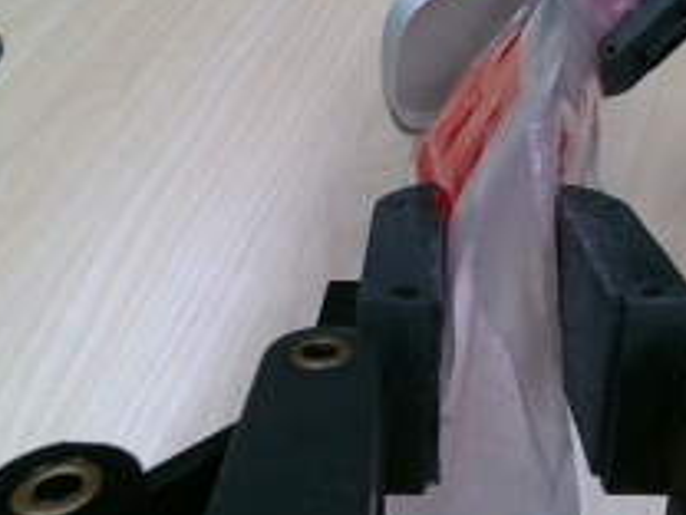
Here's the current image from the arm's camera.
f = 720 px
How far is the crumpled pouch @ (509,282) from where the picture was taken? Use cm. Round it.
Close to 10 centimeters.
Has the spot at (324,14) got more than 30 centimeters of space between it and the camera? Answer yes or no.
Yes
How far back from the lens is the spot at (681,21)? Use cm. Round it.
The spot at (681,21) sits about 23 centimeters away.
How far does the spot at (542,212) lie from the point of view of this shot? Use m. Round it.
Close to 0.10 meters.
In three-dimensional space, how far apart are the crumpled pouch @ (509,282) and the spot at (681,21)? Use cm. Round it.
Around 19 centimeters.
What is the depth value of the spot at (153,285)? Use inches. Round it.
It's about 15 inches away.
